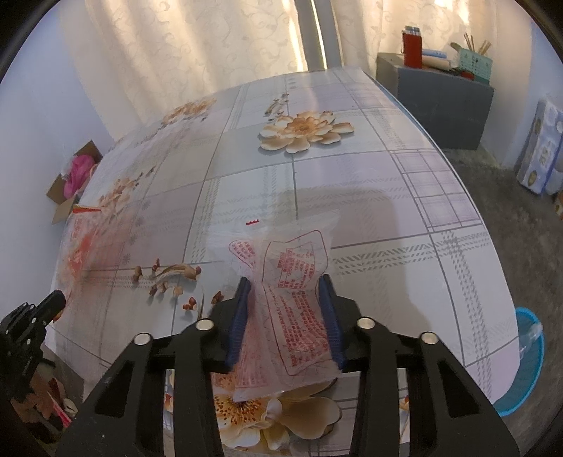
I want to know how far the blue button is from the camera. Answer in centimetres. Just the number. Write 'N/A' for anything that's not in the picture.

N/A

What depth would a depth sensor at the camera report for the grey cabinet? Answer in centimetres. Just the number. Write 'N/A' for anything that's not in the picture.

61.7

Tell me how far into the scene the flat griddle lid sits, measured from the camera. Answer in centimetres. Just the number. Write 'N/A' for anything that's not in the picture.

N/A

